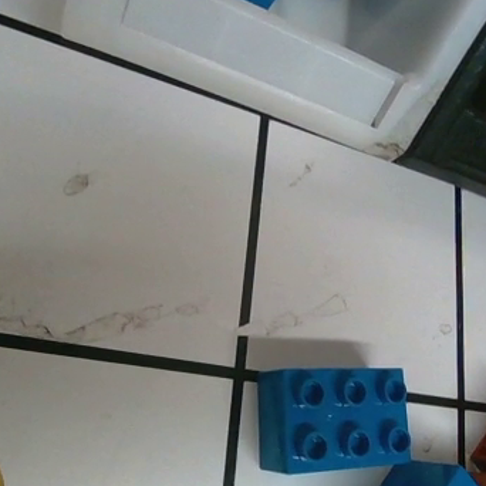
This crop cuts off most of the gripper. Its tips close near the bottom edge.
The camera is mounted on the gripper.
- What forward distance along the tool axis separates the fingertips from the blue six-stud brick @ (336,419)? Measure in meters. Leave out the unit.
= 0.070
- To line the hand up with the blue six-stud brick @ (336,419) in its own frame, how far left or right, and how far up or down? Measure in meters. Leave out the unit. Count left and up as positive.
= [-0.019, -0.050]
